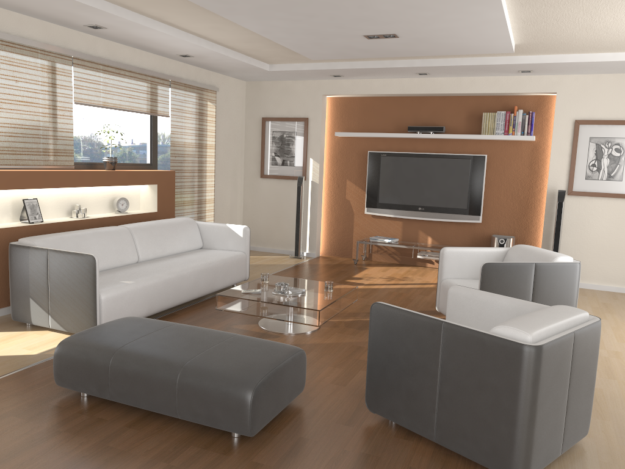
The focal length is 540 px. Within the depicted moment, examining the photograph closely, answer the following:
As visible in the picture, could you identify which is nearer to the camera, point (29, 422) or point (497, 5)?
point (29, 422)

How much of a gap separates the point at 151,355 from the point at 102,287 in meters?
1.42

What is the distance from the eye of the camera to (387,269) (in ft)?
23.7

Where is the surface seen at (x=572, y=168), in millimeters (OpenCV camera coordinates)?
(3082, -779, 6424)

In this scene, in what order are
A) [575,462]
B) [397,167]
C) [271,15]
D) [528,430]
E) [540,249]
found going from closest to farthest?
[528,430] → [575,462] → [271,15] → [540,249] → [397,167]

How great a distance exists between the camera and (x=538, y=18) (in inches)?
171

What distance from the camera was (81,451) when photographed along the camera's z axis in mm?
2520

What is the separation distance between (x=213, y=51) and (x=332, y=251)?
11.2 ft

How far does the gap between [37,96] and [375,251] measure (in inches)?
178

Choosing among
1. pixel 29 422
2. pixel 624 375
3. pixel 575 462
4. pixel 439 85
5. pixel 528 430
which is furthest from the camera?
pixel 439 85

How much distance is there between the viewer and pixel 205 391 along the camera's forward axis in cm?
264

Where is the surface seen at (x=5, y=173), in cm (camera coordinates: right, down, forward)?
(-252, -50, 445)

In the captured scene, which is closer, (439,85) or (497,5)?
(497,5)

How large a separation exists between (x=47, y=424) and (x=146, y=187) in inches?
153

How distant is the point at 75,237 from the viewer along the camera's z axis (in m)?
4.50

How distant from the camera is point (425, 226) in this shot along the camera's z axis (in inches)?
293

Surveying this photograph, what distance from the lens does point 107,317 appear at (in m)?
4.00

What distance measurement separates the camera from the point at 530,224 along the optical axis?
692 centimetres

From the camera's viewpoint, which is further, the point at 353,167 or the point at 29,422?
the point at 353,167

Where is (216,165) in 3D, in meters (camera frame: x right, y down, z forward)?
(-1.32, -0.96, 7.50)

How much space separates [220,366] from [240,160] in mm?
5668

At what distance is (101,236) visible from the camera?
187 inches

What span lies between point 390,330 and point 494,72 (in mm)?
4675
